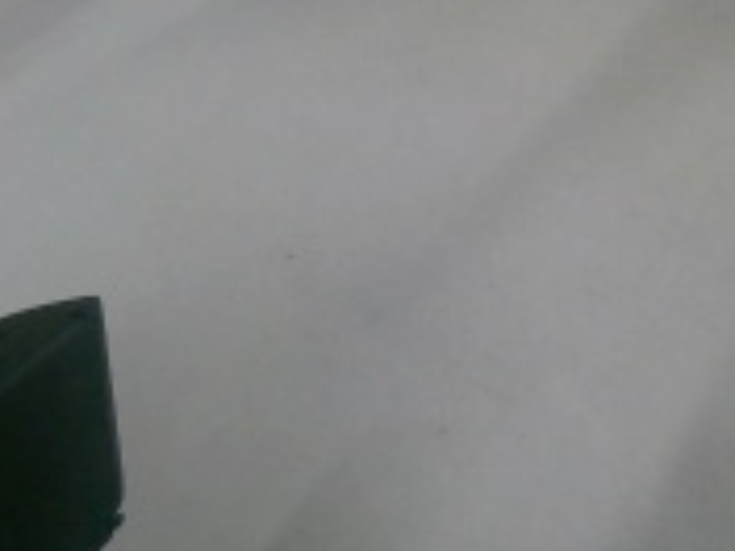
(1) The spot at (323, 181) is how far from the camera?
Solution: 165 millimetres from the camera.
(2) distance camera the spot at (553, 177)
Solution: It's roughly 170 millimetres from the lens.
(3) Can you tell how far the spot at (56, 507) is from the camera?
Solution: 79 millimetres or so.
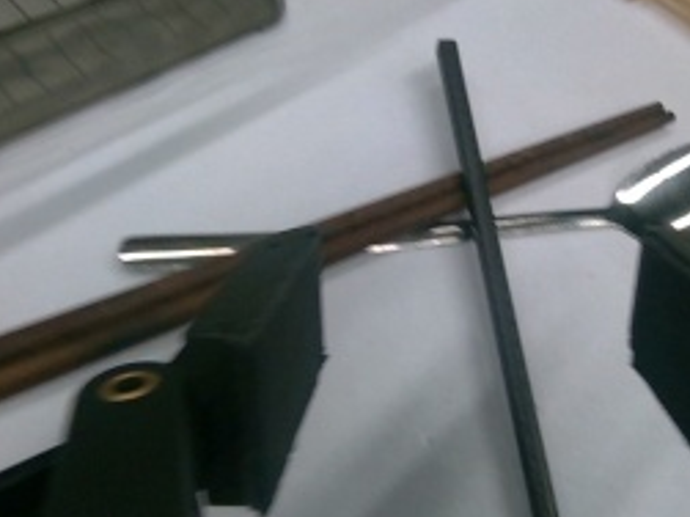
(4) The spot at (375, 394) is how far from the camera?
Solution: 141 millimetres from the camera.
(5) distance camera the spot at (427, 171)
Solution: It's roughly 177 millimetres from the lens.
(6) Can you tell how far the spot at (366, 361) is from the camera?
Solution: 145 millimetres or so.
